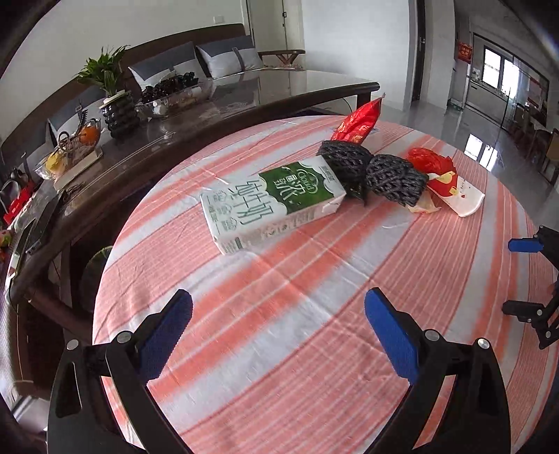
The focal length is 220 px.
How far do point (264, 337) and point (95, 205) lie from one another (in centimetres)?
33.6

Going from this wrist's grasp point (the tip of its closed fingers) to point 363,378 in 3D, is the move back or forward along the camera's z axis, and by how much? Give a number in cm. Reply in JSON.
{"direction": "back", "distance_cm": 1.9}

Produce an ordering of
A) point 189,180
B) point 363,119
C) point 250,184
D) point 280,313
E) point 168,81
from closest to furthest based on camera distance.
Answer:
point 280,313 < point 250,184 < point 363,119 < point 189,180 < point 168,81

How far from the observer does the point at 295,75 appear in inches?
27.97

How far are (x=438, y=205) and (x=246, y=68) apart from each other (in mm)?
2010

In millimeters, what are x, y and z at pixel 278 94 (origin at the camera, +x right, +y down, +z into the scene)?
(0, -360, 468)

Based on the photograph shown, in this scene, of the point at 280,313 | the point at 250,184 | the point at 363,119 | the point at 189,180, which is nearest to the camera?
the point at 280,313

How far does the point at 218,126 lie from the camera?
0.356 m

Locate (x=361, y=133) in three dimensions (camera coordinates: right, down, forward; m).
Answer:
(0.100, -0.121, 0.226)

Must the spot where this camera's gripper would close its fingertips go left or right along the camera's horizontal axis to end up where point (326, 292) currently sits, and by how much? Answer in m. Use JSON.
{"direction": "right", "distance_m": 0.037}

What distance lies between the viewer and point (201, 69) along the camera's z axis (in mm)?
1346

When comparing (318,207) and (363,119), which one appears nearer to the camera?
(318,207)

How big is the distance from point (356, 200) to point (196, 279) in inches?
7.23

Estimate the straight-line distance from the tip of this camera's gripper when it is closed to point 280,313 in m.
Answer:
0.031

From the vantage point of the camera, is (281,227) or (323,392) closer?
(323,392)

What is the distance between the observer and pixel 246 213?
165mm

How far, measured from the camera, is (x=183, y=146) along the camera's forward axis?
32.7 centimetres

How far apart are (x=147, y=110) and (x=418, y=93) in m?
3.615

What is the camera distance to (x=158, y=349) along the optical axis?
6.9 centimetres

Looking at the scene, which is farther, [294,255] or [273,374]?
[294,255]

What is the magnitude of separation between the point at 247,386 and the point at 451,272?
7.86 inches

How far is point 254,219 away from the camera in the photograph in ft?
0.536

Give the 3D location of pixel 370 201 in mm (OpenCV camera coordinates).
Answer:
(102, -36, 223)

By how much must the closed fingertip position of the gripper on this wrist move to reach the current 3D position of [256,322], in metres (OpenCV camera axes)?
(-0.016, 0.030, 0.017)

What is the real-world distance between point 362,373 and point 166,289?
0.173 m

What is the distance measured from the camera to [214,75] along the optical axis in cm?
143.7

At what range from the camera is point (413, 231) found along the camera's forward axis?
19.0cm
